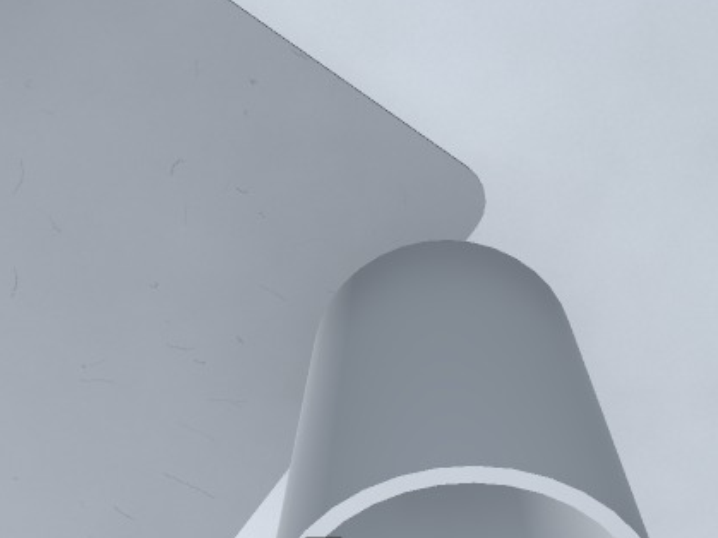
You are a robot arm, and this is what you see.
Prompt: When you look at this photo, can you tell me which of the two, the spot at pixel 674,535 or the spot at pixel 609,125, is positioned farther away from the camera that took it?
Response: The spot at pixel 674,535 is farther.

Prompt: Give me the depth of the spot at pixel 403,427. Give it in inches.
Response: I'd say 6.4 inches.

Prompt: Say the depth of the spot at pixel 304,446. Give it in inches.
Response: The depth is 7.3 inches.

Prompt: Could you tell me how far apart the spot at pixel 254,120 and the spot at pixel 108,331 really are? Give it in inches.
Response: 2.7 inches or so.

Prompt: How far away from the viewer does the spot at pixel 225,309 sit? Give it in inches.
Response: Roughly 10.0 inches from the viewpoint.

